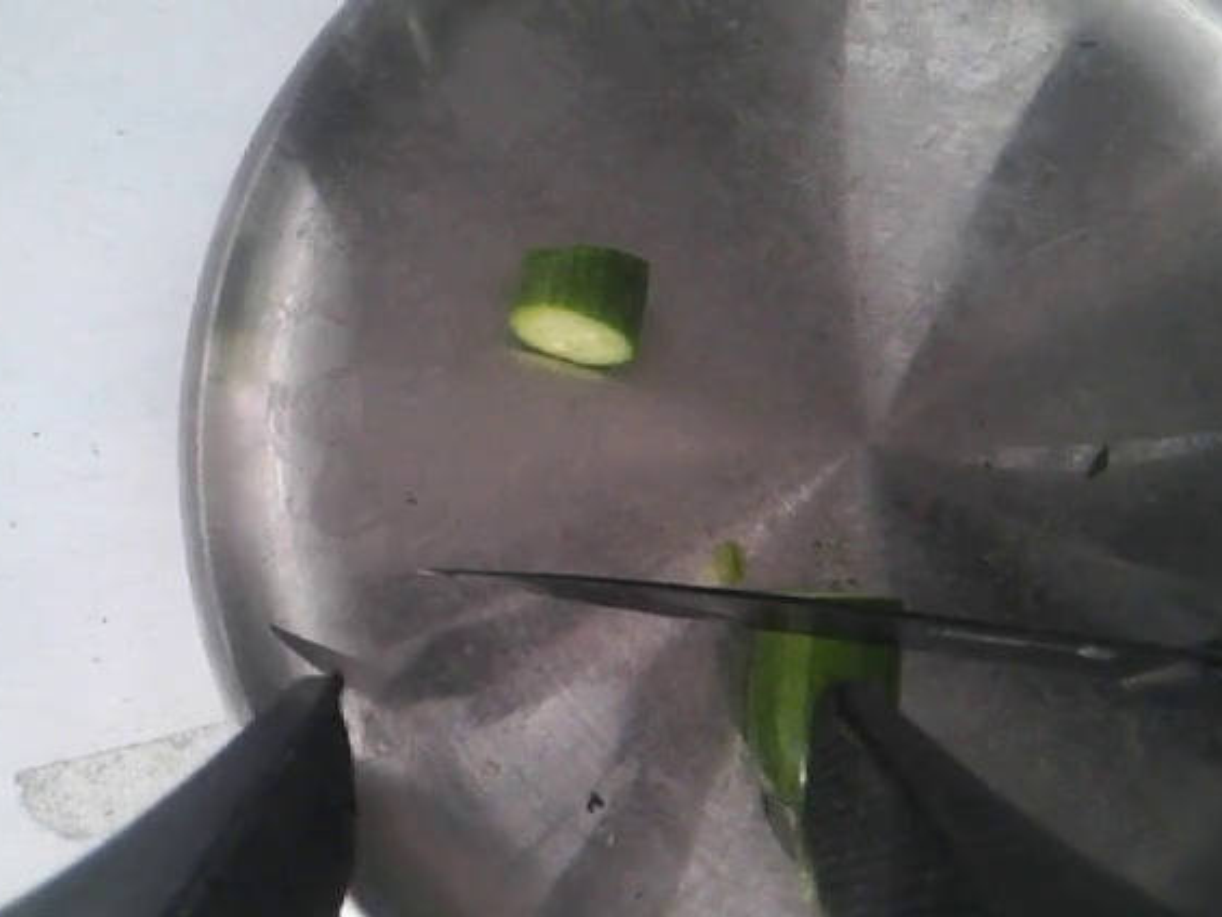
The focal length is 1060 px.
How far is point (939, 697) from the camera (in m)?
0.192
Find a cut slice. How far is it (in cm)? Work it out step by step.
Location: (578, 303)
Edges: (516, 291), (643, 317)
Size in the image = √((643 - 516)² + (317 - 291)²) = 130 px
Actual size ≈ 2.1 cm
Depth = focal length · actual size / size in the image = 1060 · 2.1 / 130 = 17.1 cm
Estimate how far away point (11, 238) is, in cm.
21.6
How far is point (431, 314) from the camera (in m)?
0.193
